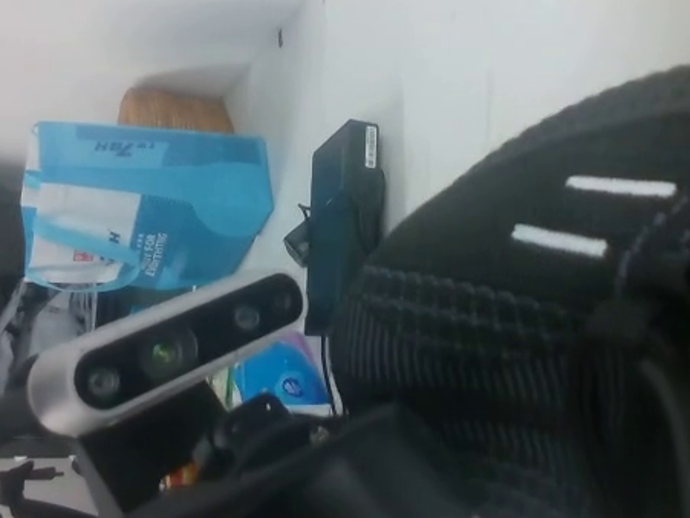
How far away from the viewer does pixel <147, 118> sit? I need it in mm. -> 1191
Pixel <530, 373> further away than pixel <268, 171>? Return a boolean. -> false
Kindly provide the distance between pixel <530, 373> and pixel <147, 118>. I need it in mm. -> 1095
please estimate depth for pixel <130, 55>
I need it in mm. -> 1132
What's the range from the camera to pixel <259, 46>? I need it in mm. -> 1144
how far is pixel <259, 46> from pixel <127, 109> in real life
I need it in mm. -> 196
Estimate how far from the lens pixel <127, 109> is. I need it in mm. -> 1198
